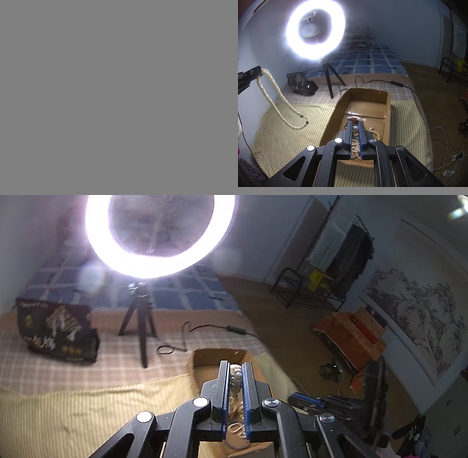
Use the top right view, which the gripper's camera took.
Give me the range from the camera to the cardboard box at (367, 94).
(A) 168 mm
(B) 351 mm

B

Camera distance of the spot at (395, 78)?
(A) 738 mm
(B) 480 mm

B

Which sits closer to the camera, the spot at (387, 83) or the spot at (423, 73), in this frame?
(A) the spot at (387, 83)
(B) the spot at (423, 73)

A

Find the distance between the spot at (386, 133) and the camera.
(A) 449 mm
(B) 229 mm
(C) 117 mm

B

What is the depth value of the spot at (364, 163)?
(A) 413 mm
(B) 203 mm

B

